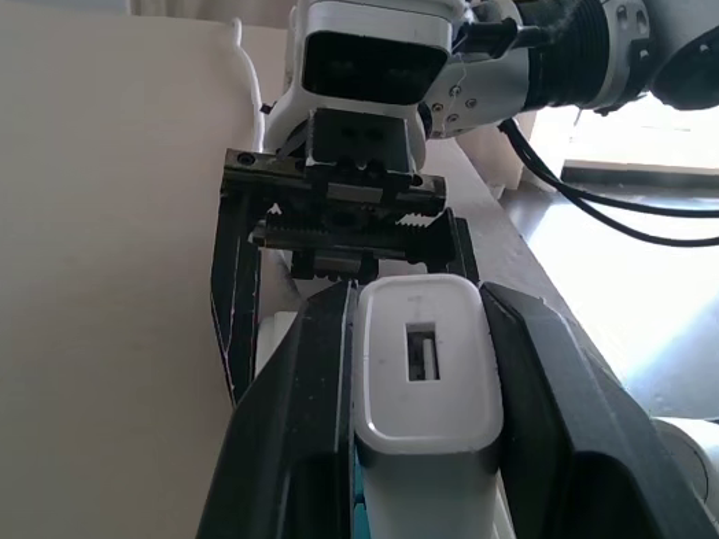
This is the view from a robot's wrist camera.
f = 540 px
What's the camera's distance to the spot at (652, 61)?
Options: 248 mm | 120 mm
248 mm
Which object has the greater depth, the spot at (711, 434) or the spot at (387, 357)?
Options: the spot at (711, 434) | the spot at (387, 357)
the spot at (711, 434)
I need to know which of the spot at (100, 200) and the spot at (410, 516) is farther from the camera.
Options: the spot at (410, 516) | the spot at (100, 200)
the spot at (100, 200)
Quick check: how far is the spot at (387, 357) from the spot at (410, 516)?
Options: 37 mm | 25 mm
25 mm
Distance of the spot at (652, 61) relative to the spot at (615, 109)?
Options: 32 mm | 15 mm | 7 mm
32 mm
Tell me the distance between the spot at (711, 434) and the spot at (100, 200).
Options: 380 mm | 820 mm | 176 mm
380 mm
